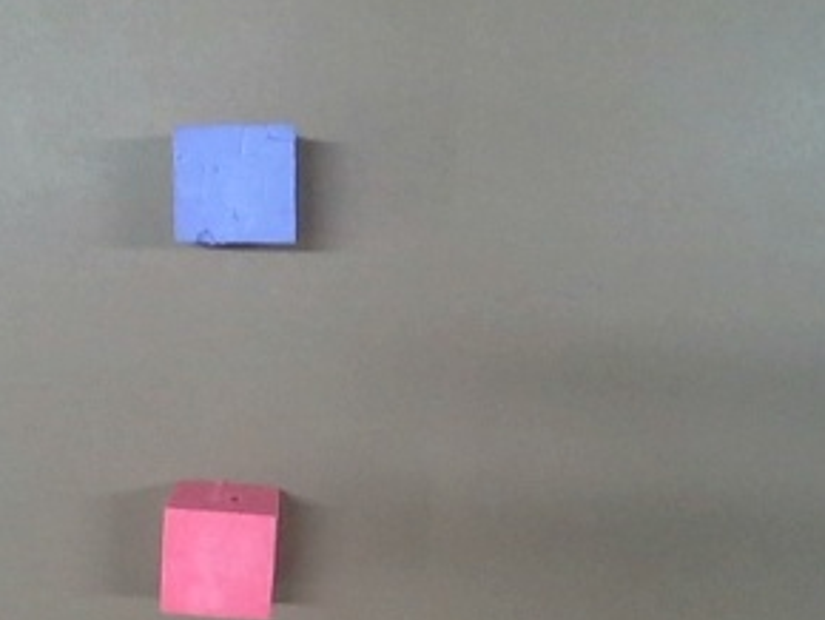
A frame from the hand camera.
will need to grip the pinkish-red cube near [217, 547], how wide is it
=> Best guess: 64mm.
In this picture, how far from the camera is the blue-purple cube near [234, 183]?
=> I'd estimate 559mm.
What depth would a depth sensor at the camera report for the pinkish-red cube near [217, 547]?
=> Its depth is about 588mm.
